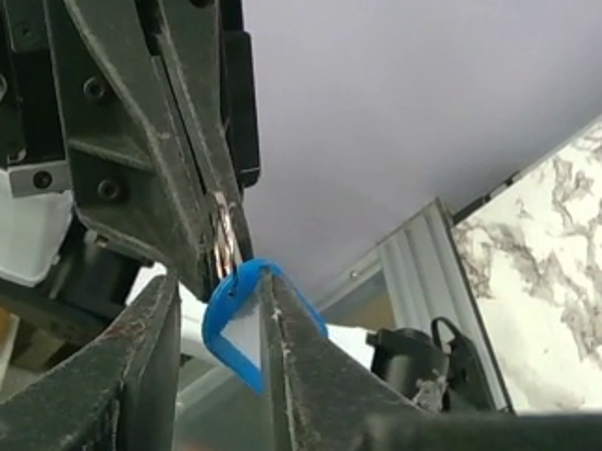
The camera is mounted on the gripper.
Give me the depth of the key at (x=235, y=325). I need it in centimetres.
15.4 centimetres.
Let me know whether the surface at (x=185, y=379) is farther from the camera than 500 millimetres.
Yes.
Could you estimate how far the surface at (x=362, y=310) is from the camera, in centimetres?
86.5 centimetres.
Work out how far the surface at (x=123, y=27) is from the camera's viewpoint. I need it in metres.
0.180 metres.
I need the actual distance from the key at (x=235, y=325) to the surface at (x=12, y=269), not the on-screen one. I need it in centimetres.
39.3 centimetres.
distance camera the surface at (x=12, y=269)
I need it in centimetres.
49.9 centimetres.
